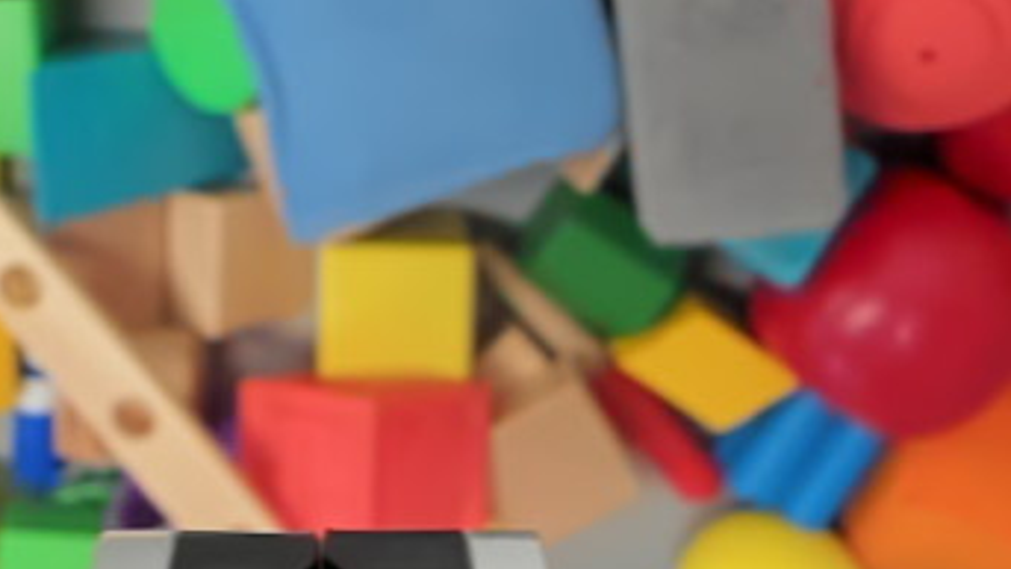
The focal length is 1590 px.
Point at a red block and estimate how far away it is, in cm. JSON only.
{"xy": [361, 458], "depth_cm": 41.1}
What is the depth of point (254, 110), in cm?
43.0
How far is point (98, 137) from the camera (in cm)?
42.0
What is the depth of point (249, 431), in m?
0.44
